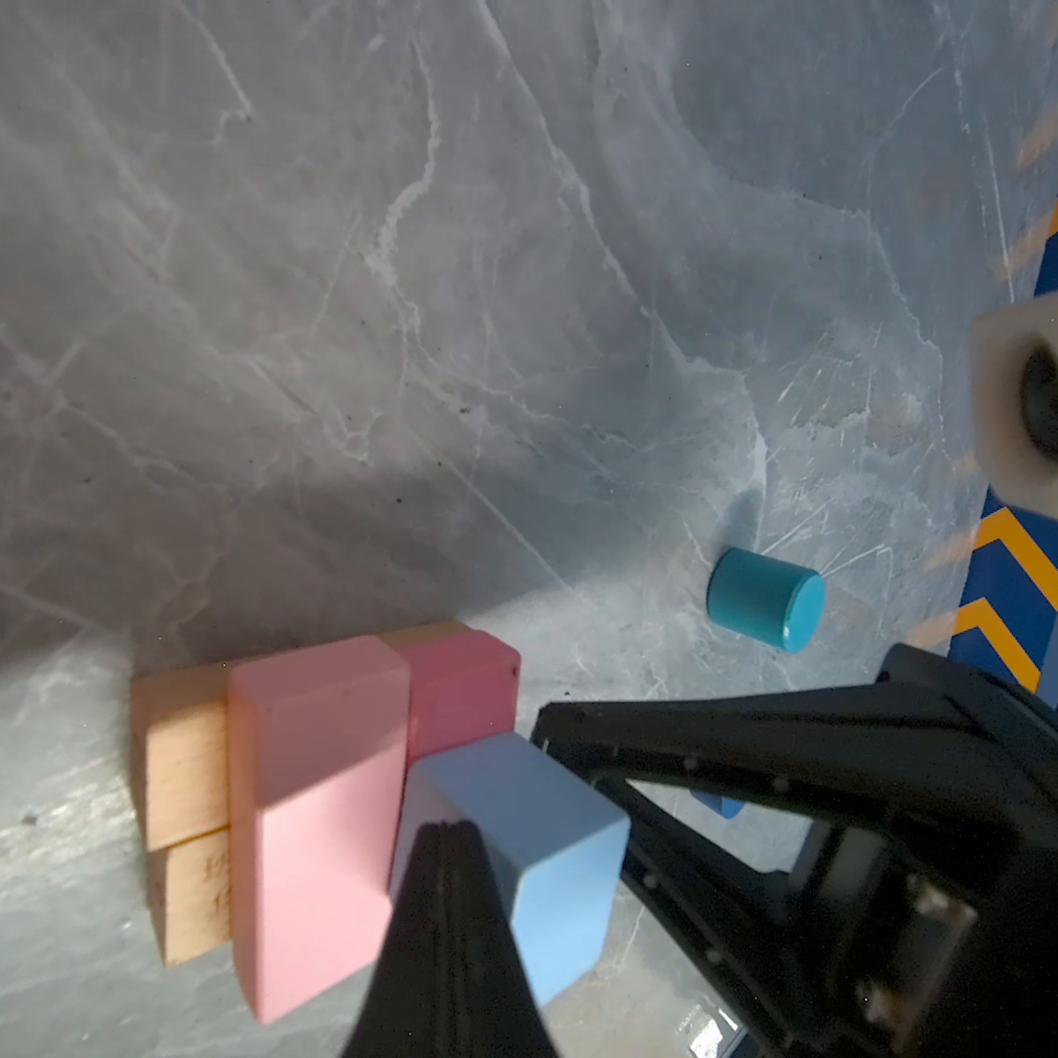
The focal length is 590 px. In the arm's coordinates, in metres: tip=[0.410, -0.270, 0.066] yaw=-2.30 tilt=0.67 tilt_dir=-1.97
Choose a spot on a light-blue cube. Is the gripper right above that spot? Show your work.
Light-blue cube: at (525, 825)
Spot straight below the gripper: (377, 789)
Offset right in the image ≈ 0.016 m
Offset up in the image ≈ 0.000 m
Image right, in the arm's axes = (cos(yaw), sin(yaw)) = (cos(-2.30), sin(-2.30)) = (-0.666, -0.746)
Image up, in the arm's axes = (-sin(yaw), cos(yaw)) = (0.746, -0.666)
Move = offset right × image right + offset up × image up = 0.016 × (-0.666, -0.746) + 0.000 × (0.746, -0.666) = (-0.011, -0.012) m
Goal = tip + move = (0.410, -0.270) + (-0.011, -0.012) = (0.399, -0.282) m
Length of the move = √((-0.011)² + (-0.012)²) = 0.016 m
Lined up (within 0.02 m)? 0.016 < 0.02, so yes
